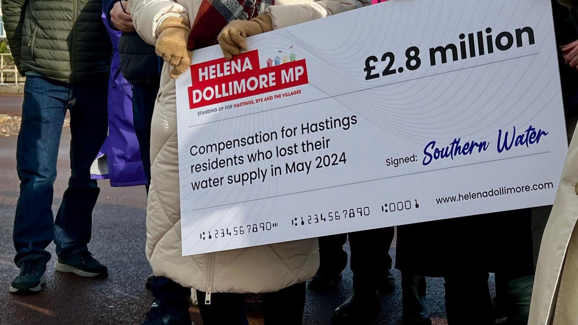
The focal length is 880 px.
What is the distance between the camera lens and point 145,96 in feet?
13.5

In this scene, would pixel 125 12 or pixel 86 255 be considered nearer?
pixel 125 12

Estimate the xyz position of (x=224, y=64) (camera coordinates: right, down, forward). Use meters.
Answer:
(-0.23, -0.36, 3.22)

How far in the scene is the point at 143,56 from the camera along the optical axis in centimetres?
399

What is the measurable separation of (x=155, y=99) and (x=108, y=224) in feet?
11.9

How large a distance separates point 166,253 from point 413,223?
3.35 ft

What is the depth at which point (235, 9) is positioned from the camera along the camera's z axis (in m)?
3.23

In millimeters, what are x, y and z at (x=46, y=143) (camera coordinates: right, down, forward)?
(-1408, -120, 5384)

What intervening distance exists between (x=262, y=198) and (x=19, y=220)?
106 inches

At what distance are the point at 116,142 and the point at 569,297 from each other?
2838mm

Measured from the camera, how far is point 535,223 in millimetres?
2795

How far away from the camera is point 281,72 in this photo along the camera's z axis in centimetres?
311

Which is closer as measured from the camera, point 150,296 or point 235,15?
point 235,15

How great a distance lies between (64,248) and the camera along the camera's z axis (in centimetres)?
564

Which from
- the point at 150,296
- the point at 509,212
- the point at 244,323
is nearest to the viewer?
the point at 509,212

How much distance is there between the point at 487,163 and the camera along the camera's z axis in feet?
8.79

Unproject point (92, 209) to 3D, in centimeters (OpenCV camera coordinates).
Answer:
(-127, 29, 601)

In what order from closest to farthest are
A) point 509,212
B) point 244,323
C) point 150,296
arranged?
point 509,212 → point 244,323 → point 150,296

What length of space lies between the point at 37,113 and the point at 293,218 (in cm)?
276

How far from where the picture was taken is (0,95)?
2682 cm

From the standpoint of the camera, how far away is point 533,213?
9.18 ft

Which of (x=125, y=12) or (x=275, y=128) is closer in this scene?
(x=275, y=128)

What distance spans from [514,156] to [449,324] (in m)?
0.64
